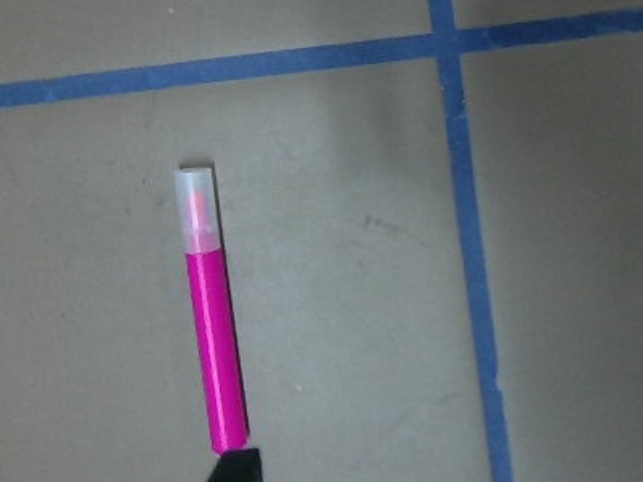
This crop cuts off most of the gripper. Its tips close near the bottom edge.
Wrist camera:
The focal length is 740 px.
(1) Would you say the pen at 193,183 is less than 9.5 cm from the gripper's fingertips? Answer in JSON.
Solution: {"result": false}
